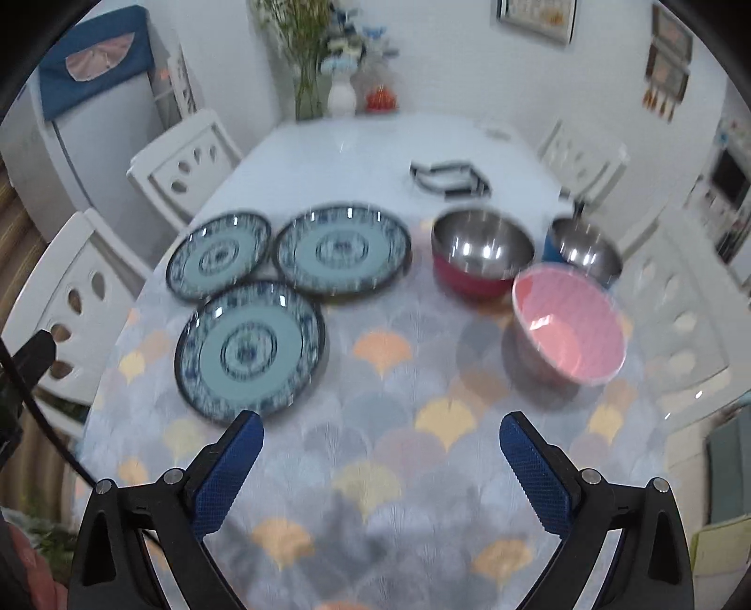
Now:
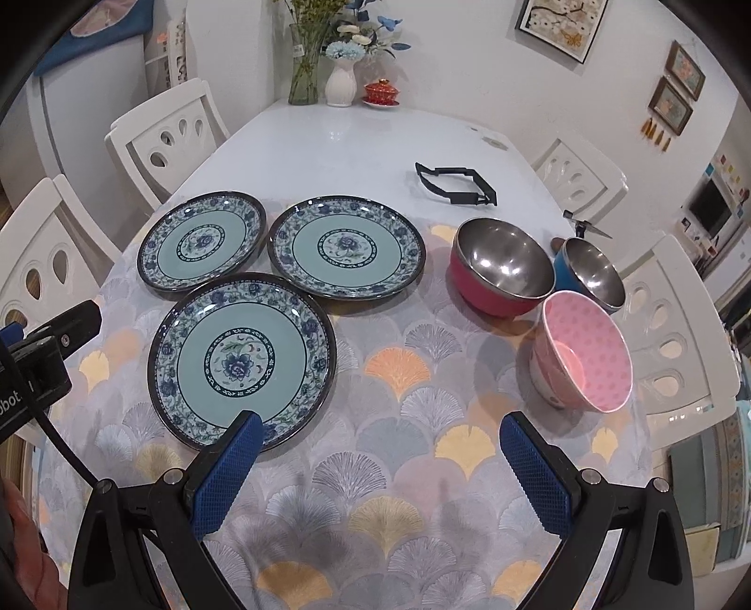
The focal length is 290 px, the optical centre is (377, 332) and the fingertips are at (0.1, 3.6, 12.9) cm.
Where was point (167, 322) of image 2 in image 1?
[190, 323]
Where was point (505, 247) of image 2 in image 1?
[482, 233]
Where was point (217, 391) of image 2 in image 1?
[230, 375]
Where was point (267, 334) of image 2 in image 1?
[271, 327]
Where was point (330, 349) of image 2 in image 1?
[321, 337]
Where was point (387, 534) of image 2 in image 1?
[366, 500]
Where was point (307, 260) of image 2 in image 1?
[306, 263]
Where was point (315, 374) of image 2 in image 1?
[308, 359]
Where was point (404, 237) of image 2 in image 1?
[393, 235]
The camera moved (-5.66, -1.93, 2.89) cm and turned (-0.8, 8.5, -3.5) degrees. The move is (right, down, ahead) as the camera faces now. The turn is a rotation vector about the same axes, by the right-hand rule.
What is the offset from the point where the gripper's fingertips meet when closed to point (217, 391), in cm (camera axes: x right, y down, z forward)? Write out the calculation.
In image 1: (230, 375)
Lens distortion: large, but it has little effect on this depth
Corrected for the turn = (230, 375) rotated by (0.8, -8.5, 3.5) degrees = (169, 363)
Parallax in x = 169 − 217 = -48 px
Pixels from centre = 169 − 377 = -208 px
Depth = (focal length × move right − pixels from centre × move ahead) / parallax = (290 × (-5.66) − (-208) × 2.89) / (-48) = (-1641.4 − (-601.12)) / (-48) = -1040.28 / (-48) = 21.7 cm
Right of the camera ≈ -13.7 cm
Down from the camera ≈ 5.0 cm
Offset = (right, down, depth) − fingertips = (-13.7, 5.0, 21.7) − (0.1, 3.6, 12.9) = (-13.8, 1.4, 8.8) cm
Between the fingers? no
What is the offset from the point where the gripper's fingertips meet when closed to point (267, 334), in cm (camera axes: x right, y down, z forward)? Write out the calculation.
In image 1: (271, 327)
Lens distortion: small
Corrected for the turn = (271, 327) rotated by (0.8, -8.5, 3.5) degrees = (220, 314)
Parallax in x = 220 − 267 = -47 px
Pixels from centre = 220 − 377 = -157 px
Depth = (focal length × move right − pixels from centre × move ahead) / parallax = (290 × (-5.66) − (-157) × 2.89) / (-47) = (-1641.4 − (-453.73)) / (-47) = -1187.67 / (-47) = 25.3 cm
Right of the camera ≈ -10.1 cm
Down from the camera ≈ 0.2 cm
Offset = (right, down, depth) − fingertips = (-10.1, 0.2, 25.3) − (0.1, 3.6, 12.9) = (-10.2, -3.4, 12.4) cm
Between the fingers? no
